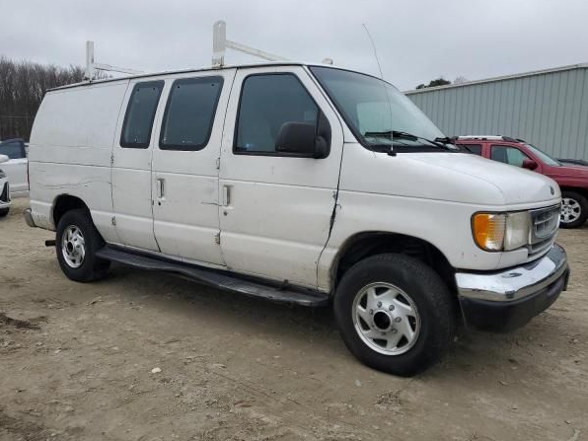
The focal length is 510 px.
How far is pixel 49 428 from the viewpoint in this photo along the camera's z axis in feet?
9.30

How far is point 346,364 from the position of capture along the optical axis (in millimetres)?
3647

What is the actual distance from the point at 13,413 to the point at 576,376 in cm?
364

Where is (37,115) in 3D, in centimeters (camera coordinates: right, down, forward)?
(-306, -125, 611)

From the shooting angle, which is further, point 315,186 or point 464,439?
point 315,186

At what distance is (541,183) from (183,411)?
2.78 metres

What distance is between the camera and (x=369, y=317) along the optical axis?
3.49 meters

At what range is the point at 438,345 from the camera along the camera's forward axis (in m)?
3.21

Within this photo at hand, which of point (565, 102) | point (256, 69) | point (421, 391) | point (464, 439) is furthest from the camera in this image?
point (565, 102)

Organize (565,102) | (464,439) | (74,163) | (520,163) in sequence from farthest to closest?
(565,102) → (520,163) → (74,163) → (464,439)

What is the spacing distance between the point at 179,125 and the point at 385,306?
7.96ft

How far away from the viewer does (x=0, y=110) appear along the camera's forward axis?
3622cm

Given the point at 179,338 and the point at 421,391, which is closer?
the point at 421,391

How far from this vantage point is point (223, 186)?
4.14 metres

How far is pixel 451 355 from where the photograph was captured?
3.82m

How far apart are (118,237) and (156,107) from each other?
1.41 m

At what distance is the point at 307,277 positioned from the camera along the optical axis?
379 centimetres

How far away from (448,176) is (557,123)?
17.5 metres

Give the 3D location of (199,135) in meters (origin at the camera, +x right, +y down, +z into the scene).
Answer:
(-0.80, -0.72, 4.33)

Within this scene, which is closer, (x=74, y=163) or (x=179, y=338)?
(x=179, y=338)

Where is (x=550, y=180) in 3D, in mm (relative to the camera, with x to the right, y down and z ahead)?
(1939, -306, 3841)

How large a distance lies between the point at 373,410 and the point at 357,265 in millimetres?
964

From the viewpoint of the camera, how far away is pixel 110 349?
12.8ft
